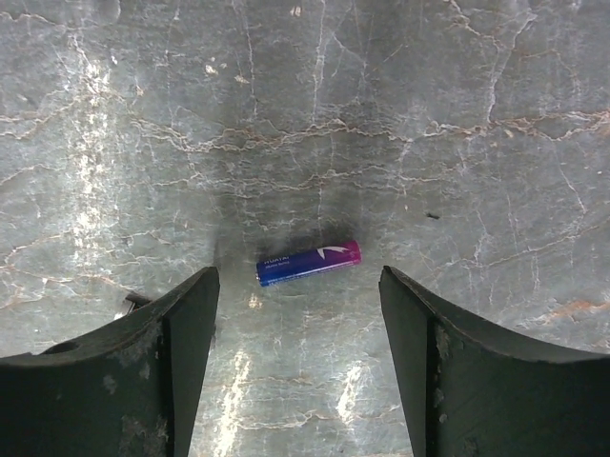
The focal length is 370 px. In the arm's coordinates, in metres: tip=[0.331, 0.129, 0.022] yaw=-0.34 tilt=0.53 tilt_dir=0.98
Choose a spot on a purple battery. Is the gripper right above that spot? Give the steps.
Purple battery: at (329, 257)
Where the gripper would land: (296, 269)
Offset right in the picture ≈ 0.014 m
Offset up in the picture ≈ 0.004 m
Picture right, in the arm's axes = (cos(yaw), sin(yaw)) = (cos(-0.34), sin(-0.34)) = (0.943, -0.333)
Picture up, in the arm's axes = (-sin(yaw), cos(yaw)) = (0.333, 0.943)
Move = offset right * picture right + offset up * picture up = 0.014 * (0.943, -0.333) + 0.004 * (0.333, 0.943) = (0.015, -0.001) m
Target = tip + move = (0.331, 0.129) + (0.015, -0.001) = (0.346, 0.128) m
Length of the move = sqrt(0.015^2 + (-0.001)^2) = 0.015 m
Lined up (within 0.02 m)? 0.015 < 0.02, so yes
